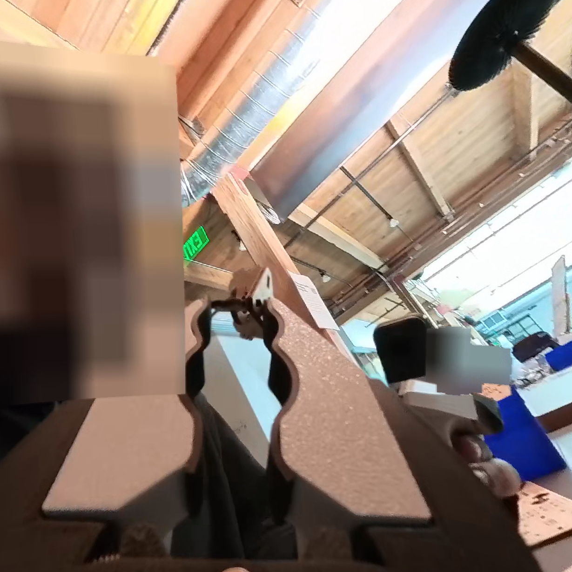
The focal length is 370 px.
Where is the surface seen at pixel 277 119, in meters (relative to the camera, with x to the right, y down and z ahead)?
(-0.096, -1.096, 2.713)

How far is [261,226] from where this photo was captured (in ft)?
8.60

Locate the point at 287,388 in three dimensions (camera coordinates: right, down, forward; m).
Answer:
(0.000, 0.027, 0.096)

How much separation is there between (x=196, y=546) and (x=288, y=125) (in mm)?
2809

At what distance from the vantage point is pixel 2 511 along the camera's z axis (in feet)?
0.17

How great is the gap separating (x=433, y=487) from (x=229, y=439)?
455 millimetres

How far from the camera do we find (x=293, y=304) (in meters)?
2.33

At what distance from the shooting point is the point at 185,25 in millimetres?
2526

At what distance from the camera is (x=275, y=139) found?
282.5 centimetres

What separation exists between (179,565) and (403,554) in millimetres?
34

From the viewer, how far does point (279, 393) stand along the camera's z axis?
0.10 meters

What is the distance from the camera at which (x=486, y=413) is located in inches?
8.41

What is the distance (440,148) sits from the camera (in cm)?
523.3

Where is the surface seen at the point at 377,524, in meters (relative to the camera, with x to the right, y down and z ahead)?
(0.015, 0.040, 0.060)

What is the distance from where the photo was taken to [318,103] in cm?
277.5
